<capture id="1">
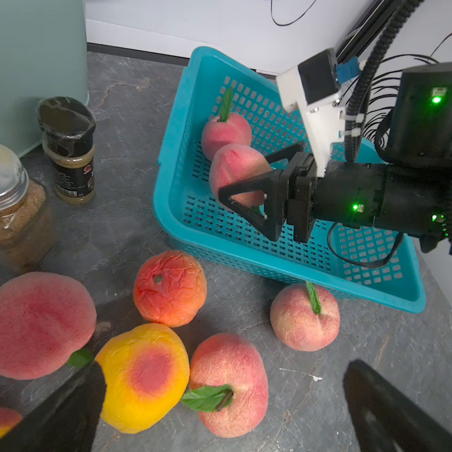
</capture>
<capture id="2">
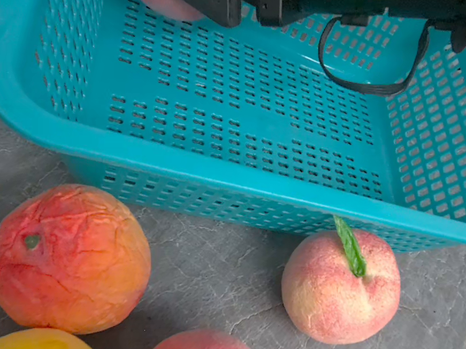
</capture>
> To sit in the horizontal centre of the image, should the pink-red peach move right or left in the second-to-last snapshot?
Left
